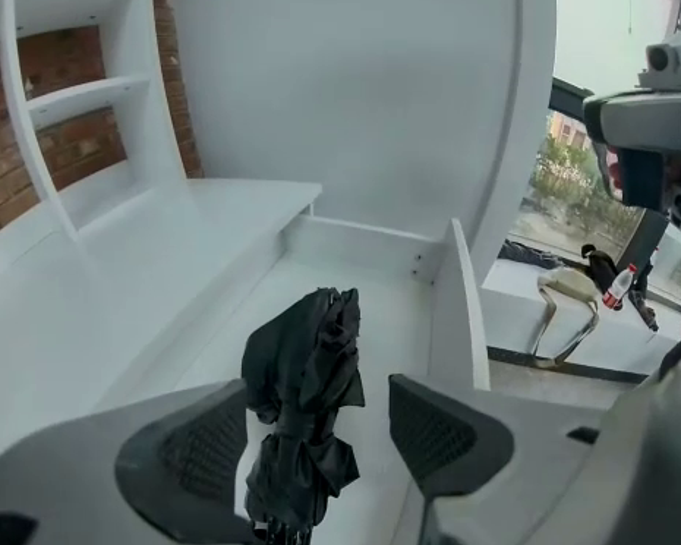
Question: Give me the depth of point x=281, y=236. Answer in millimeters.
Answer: 419 millimeters

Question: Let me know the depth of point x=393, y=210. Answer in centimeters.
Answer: 74.2 centimeters

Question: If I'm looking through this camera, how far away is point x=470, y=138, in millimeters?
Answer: 538 millimeters

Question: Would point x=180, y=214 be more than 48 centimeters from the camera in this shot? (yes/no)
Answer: no

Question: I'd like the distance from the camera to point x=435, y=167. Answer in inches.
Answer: 24.4 inches

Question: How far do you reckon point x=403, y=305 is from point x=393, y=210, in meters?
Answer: 0.480 meters

